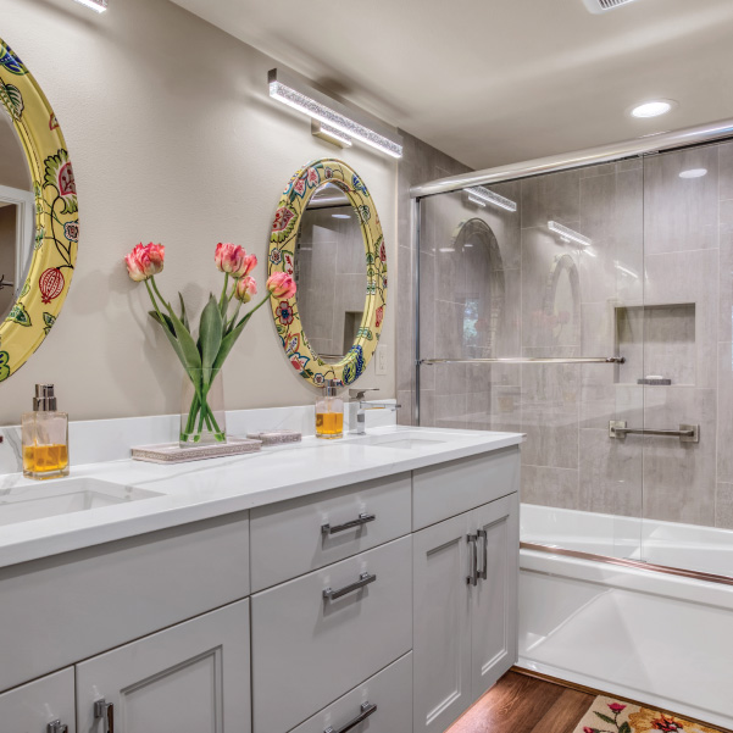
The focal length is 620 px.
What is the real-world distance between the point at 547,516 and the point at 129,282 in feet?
6.64

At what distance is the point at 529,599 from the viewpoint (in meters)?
2.31

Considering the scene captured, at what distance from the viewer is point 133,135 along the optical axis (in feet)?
5.31

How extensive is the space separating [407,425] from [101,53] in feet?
5.60

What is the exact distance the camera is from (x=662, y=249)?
2498 millimetres

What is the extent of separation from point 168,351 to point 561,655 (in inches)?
68.1

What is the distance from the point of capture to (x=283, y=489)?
3.79ft

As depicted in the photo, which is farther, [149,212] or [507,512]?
[507,512]

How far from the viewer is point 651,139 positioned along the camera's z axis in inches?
83.7

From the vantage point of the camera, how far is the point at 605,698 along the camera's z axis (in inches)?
81.7

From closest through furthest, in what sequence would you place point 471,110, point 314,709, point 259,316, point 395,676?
1. point 314,709
2. point 395,676
3. point 259,316
4. point 471,110

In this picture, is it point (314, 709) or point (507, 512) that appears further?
point (507, 512)

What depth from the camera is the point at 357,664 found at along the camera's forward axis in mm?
1354

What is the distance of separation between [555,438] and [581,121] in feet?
4.43

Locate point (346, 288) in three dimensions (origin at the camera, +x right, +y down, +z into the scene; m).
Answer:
(-0.07, -0.29, 2.30)

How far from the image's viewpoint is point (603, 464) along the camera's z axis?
2543 millimetres

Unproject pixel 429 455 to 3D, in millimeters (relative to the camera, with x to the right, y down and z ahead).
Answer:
(161, 226, 1573)

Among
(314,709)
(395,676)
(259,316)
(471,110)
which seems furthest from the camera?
(471,110)

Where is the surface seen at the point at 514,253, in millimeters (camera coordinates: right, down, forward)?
(635, -488, 2662)

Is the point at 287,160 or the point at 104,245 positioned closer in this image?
the point at 104,245

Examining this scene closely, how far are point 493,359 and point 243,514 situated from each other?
1.79 m

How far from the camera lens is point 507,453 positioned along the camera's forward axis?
2008 millimetres

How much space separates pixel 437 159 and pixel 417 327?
0.83 m
